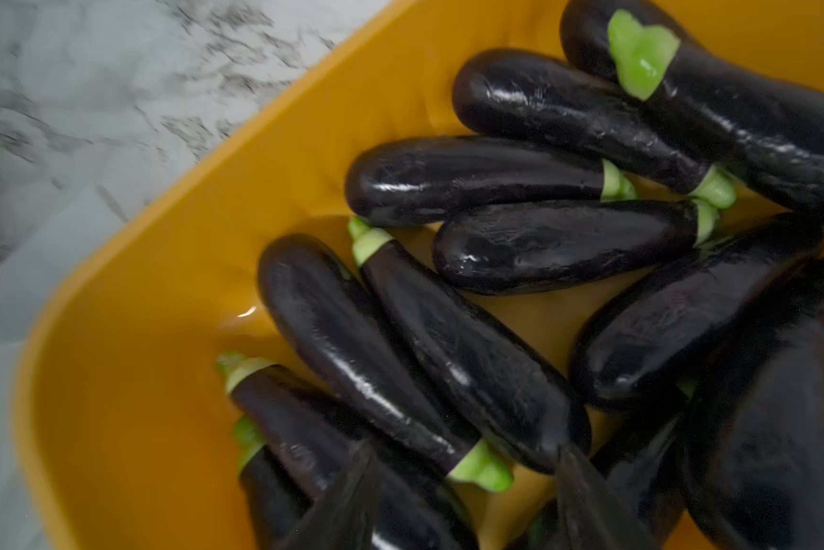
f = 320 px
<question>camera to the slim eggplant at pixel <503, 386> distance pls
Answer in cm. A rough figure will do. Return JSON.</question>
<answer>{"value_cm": 13}</answer>
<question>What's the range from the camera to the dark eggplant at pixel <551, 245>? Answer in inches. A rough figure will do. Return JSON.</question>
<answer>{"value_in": 6}</answer>
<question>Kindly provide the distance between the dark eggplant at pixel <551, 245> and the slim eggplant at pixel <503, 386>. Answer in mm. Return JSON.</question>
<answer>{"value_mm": 64}</answer>
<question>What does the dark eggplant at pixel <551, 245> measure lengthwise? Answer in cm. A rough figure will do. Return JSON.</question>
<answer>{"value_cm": 13}</answer>
